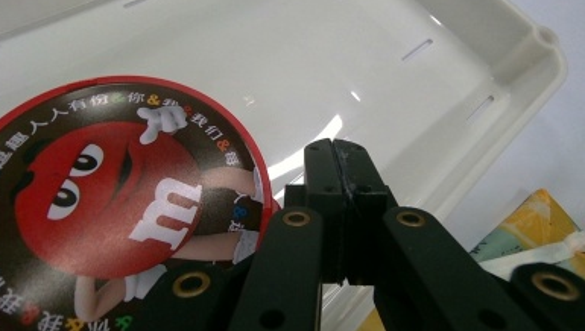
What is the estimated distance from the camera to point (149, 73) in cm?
17.2

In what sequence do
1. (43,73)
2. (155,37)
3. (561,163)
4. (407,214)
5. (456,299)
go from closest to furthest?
(456,299) → (407,214) → (43,73) → (155,37) → (561,163)

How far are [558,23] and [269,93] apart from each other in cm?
25.7

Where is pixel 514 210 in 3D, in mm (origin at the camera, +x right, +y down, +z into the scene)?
(127, 26, 185)

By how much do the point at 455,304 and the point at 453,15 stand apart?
0.747 ft

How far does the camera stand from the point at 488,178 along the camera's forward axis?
19.0 centimetres

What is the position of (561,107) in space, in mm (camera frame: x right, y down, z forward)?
(190, -41, 226)

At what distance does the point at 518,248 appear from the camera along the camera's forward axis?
163 millimetres

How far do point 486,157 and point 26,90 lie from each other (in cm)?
21.4

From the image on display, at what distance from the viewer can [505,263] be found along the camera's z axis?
156 millimetres

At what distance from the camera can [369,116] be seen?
18.8cm

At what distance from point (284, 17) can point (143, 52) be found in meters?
0.087

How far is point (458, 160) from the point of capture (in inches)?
7.43

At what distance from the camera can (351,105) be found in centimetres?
18.9

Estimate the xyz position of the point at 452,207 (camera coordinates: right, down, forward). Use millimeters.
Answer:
(65, 17, 133)

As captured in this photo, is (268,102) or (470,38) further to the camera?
(470,38)

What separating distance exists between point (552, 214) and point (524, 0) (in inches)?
7.72

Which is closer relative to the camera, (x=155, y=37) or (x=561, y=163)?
(x=155, y=37)

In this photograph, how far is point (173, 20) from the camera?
188 mm

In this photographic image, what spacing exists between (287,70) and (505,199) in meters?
0.146

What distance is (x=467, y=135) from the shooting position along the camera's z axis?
0.197 metres

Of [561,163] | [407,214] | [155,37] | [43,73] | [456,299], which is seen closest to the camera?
[456,299]
